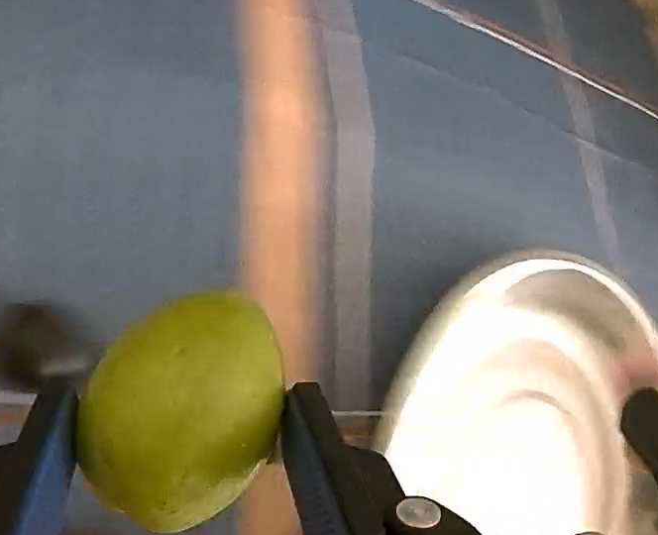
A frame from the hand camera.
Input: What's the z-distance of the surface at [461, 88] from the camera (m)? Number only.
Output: 0.307
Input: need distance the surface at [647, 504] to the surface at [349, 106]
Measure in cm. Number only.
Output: 27.6
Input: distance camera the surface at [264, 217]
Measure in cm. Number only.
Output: 22.3
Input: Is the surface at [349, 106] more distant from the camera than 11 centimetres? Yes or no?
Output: yes
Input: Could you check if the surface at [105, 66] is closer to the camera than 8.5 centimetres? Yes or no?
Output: no
